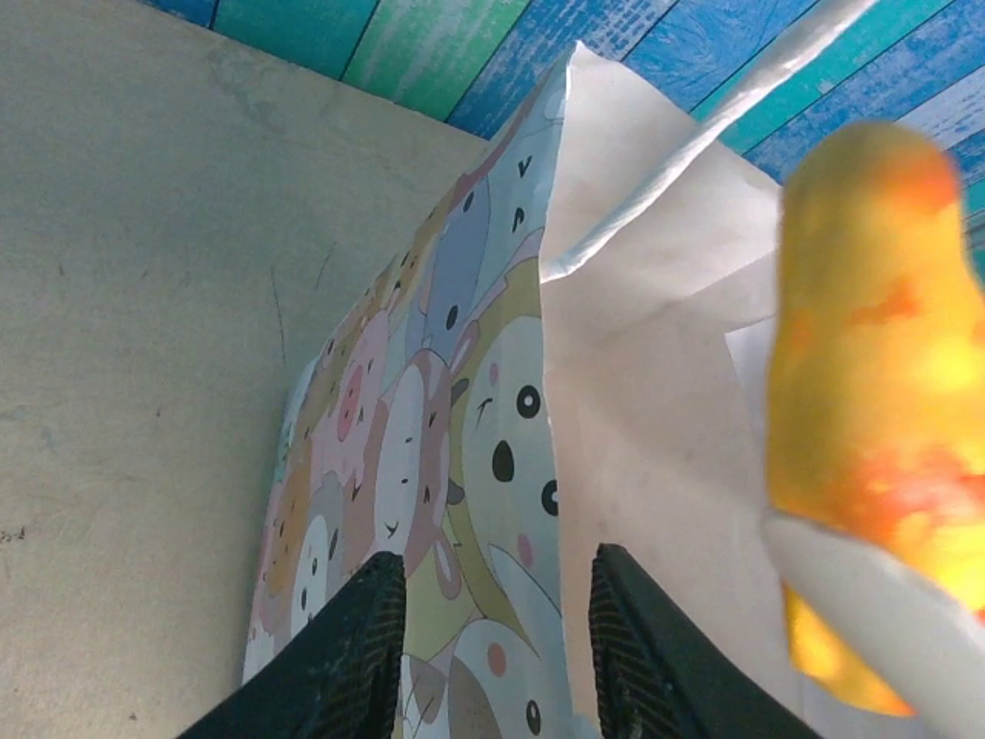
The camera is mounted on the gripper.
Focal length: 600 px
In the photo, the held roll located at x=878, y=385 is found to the right of the gripper.
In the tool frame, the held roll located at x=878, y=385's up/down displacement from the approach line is 0.026 metres up.
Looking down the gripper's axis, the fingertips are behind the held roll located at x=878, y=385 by 0.017 metres.
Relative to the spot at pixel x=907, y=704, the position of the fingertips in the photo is higher.
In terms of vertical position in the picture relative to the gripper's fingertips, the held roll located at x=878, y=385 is further up.
